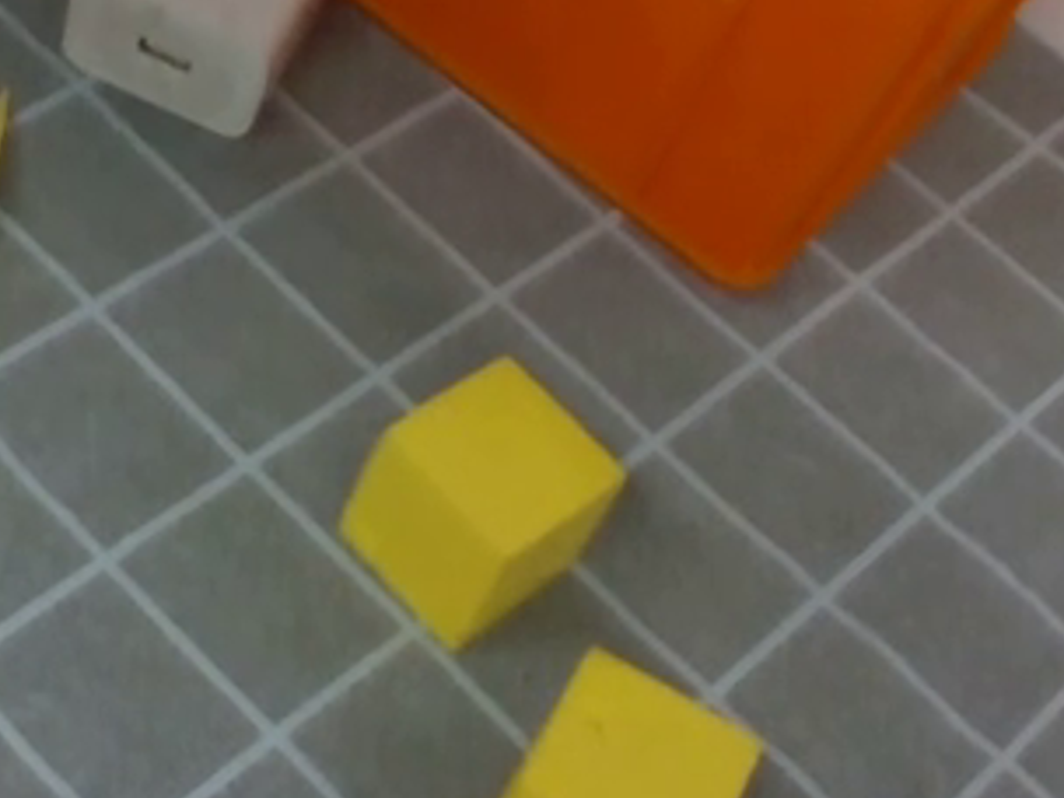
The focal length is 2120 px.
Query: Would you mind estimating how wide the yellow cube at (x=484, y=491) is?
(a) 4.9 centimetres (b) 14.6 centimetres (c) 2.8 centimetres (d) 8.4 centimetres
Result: a
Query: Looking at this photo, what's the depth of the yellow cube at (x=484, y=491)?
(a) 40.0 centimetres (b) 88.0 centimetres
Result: a
